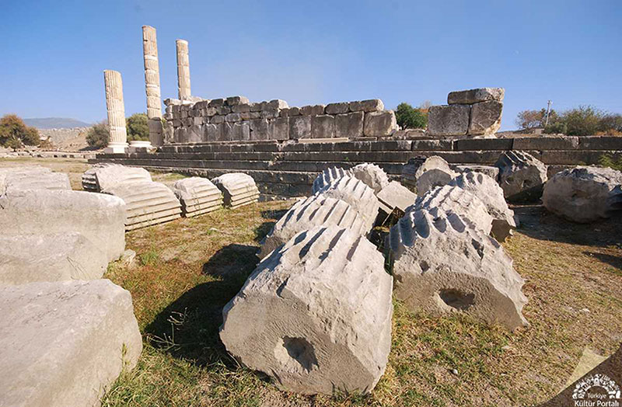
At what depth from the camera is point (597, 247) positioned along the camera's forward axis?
3551 mm

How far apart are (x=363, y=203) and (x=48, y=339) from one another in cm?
293

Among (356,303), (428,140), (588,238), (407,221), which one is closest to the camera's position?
(356,303)

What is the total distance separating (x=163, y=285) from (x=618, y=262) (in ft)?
14.5

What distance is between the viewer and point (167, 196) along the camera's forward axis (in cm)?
465

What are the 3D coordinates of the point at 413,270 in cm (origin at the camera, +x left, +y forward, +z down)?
(-71, 214, 46)

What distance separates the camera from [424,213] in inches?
104

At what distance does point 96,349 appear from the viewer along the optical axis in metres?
1.45

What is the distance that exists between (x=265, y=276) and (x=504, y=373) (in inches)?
55.2

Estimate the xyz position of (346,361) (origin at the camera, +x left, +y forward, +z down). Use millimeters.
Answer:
(-166, 1449, 740)

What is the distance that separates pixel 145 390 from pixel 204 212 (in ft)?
12.7

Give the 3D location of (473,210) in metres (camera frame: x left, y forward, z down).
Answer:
(-1.63, 3.11, 0.07)

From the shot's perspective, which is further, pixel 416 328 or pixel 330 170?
pixel 330 170

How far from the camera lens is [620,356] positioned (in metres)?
1.79

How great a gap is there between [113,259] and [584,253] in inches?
196

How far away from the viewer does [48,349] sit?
126cm

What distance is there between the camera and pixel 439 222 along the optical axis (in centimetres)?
243

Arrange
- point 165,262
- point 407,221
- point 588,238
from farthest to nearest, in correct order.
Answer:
point 588,238
point 165,262
point 407,221

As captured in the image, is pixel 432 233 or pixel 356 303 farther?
pixel 432 233

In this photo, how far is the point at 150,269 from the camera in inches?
120

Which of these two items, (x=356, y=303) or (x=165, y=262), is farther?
(x=165, y=262)

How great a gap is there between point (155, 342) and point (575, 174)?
5303mm

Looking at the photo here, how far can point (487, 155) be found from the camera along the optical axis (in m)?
6.52
